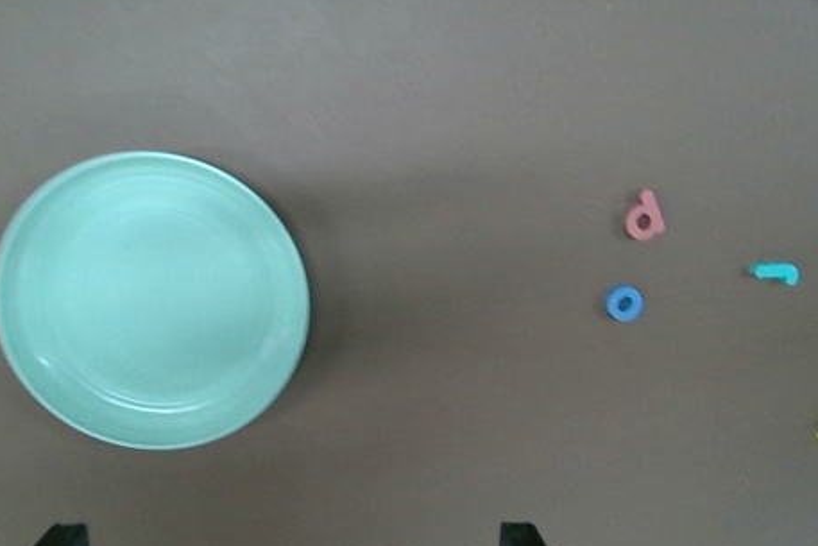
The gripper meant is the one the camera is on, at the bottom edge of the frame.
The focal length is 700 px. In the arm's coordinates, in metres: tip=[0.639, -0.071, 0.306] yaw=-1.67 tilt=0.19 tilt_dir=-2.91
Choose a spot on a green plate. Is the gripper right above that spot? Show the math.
Green plate: at (153, 305)
Where the gripper would land: (293, 252)
Offset right in the picture ≈ -0.096 m
Offset up in the picture ≈ -0.036 m
Picture right, in the arm's axes = (cos(yaw), sin(yaw)) = (cos(-1.67), sin(-1.67)) = (-0.099, -0.995)
Picture up, in the arm's axes = (-sin(yaw), cos(yaw)) = (0.995, -0.099)
Move = offset right × picture right + offset up × picture up = -0.096 × (-0.099, -0.995) + (-0.036) × (0.995, -0.099) = (-0.026, 0.099) m
Goal = tip + move = (0.639, -0.071) + (-0.026, 0.099) = (0.613, 0.028) m
Length of the move = √((-0.026)² + 0.099²) = 0.102 m
Lined up (within 0.02 m)? 0.102 ≥ 0.02, so no
